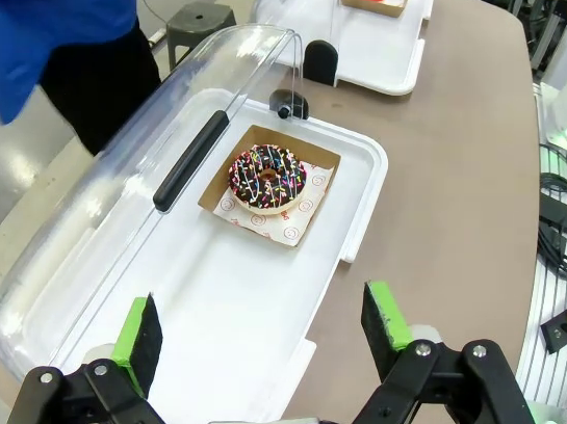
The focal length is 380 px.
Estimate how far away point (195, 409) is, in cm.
33.7
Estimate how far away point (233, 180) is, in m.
0.449
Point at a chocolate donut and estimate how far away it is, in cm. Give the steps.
Location: (266, 177)
Opposite edges: (240, 200), (295, 157)
Apparent size = √((295 − 240)² + (200 − 157)²) = 70 px
True size ≈ 8.7 cm
Depth = focal length × true size ÷ apparent size = 380 × 8.7 ÷ 70 = 47.2 cm
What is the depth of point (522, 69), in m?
0.614
